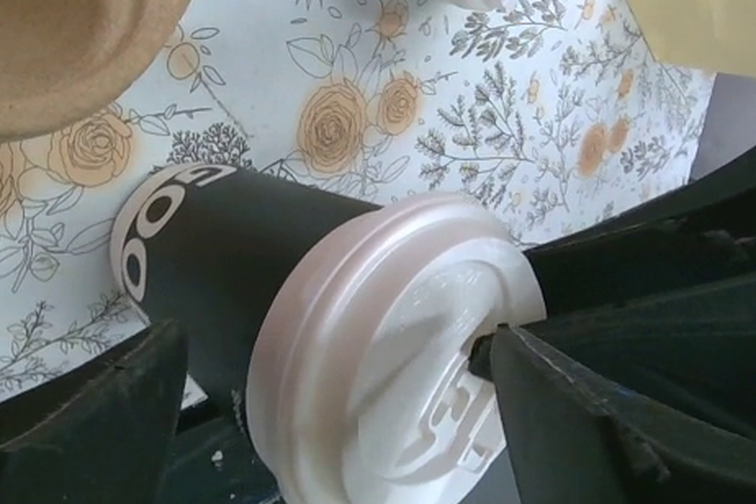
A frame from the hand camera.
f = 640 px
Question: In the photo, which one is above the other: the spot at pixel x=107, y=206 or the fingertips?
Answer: The spot at pixel x=107, y=206 appears above the fingertips in the photo.

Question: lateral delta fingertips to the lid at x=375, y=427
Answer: About 0.008 meters right.

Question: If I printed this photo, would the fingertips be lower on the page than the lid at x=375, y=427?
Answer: No.

